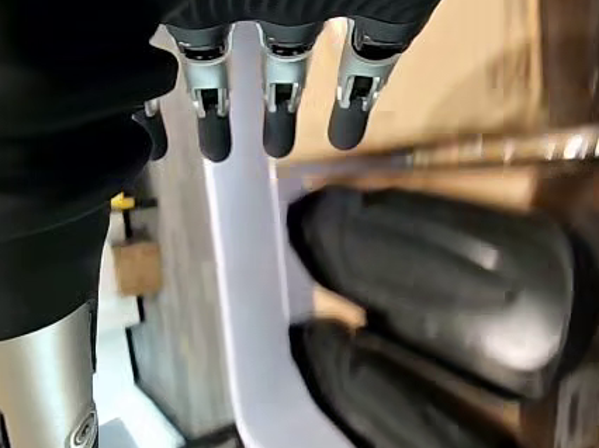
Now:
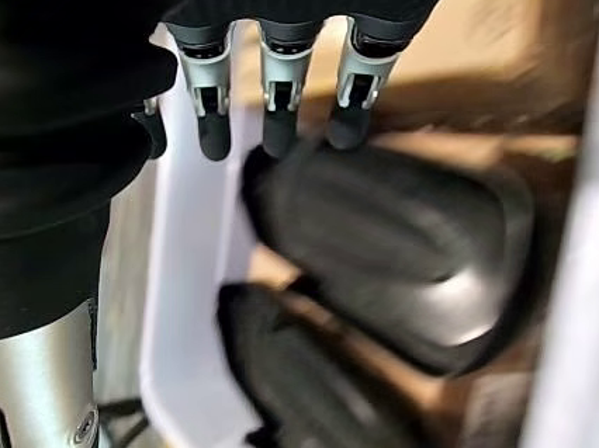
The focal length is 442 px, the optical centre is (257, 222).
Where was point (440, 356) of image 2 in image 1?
[517, 379]
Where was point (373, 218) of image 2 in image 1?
[423, 254]
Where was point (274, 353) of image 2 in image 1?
[356, 384]
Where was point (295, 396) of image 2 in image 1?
[385, 424]
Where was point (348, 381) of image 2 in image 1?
[432, 407]
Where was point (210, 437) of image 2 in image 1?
out of view
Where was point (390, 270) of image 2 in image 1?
[450, 301]
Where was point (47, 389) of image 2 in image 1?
on the gripper
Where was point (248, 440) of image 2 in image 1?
out of view
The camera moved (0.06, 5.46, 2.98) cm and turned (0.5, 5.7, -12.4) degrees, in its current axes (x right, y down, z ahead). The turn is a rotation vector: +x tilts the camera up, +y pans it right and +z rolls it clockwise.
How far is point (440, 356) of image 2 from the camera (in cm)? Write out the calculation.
Same point in image 1: (517, 379)
Lens distortion: small
Without the rotation = (517, 379) rotated by (-0.5, -5.7, 12.4) degrees = (424, 421)
Disparity in y = 421 - 356 = 65 px
Pixels from centre = 421 - 222 = 199 px
Depth = (focal length * move down - pixels from centre * move ahead) / disparity = (442 * 5.46 - 199 * 2.98) / 65 = (2413.32 - 593.02) / 65 = 1820.3 / 65 = 28.0 cm
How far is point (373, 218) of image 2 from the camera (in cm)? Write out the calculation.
Same point in image 1: (423, 254)
Lens distortion: small
Without the rotation = (423, 254) rotated by (-0.5, -5.7, 12.4) degrees = (364, 286)
Disparity in y = 286 - 218 = 68 px
Pixels from centre = 286 - 222 = 64 px
Depth = (focal length * move down - pixels from centre * move ahead) / disparity = (442 * 5.46 - 64 * 2.98) / 68 = (2413.32 - 190.72) / 68 = 2222.6 / 68 = 32.7 cm
